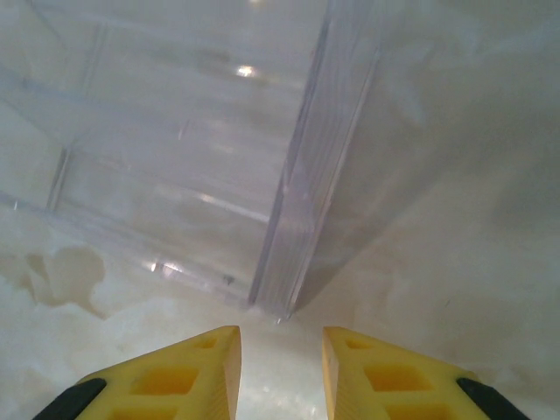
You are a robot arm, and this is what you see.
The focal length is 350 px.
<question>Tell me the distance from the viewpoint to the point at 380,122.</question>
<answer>108 millimetres.</answer>
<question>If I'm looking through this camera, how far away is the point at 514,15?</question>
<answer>About 99 millimetres from the camera.</answer>
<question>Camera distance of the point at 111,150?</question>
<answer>Close to 134 millimetres.</answer>
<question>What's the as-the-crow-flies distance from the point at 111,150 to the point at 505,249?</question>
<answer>It's about 140 millimetres.</answer>
